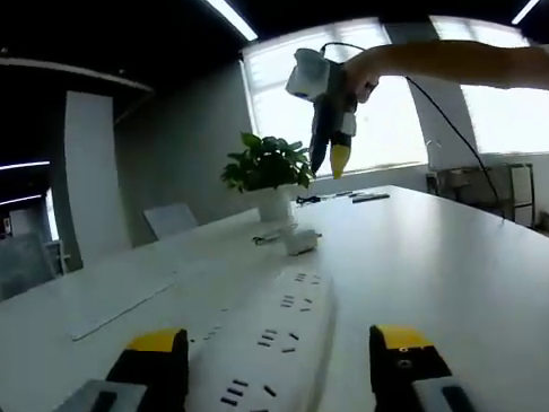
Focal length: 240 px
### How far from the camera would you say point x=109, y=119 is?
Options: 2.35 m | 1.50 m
2.35 m

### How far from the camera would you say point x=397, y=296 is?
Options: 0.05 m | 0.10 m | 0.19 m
0.19 m

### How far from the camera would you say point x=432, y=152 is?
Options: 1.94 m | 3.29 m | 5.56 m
1.94 m

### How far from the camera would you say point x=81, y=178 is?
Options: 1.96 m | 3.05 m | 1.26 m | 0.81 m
1.96 m

